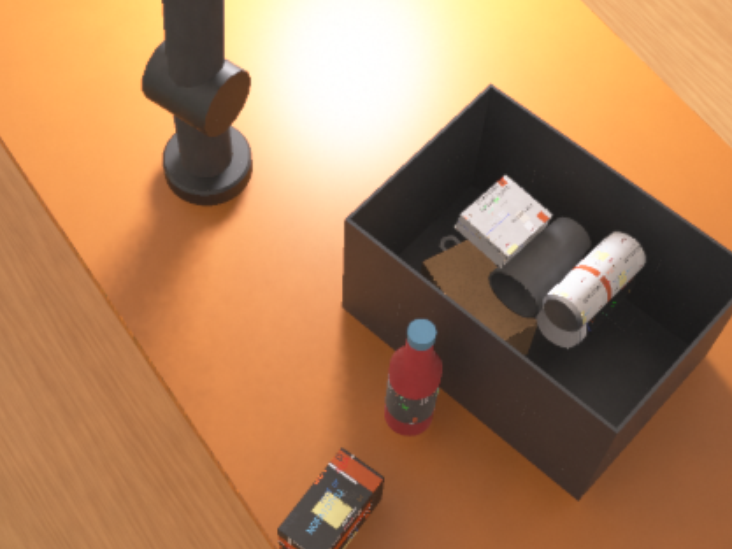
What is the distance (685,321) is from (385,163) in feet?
1.473

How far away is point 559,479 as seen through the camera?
4.877ft

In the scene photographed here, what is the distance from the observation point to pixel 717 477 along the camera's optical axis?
1511mm

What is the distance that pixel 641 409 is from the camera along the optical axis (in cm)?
134.0

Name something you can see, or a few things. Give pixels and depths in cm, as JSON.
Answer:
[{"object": "bottle", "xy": [413, 381], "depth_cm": 139.1}, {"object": "box", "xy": [502, 221], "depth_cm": 144.8}, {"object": "cup", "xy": [539, 267], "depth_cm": 144.6}, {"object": "can", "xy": [594, 281], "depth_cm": 141.6}]

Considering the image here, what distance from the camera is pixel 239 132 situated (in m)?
1.690

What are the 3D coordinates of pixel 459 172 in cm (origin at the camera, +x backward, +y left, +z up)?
(-161.9, -11.9, 13.2)

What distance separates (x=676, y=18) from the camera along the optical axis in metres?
2.784

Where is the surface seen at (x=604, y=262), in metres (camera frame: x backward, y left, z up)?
(-1.433, -0.270, 0.014)

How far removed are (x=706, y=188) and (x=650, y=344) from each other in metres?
0.256

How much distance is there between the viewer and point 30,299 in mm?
2402

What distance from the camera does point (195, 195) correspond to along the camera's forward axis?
1646mm

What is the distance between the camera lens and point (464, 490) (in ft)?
4.895
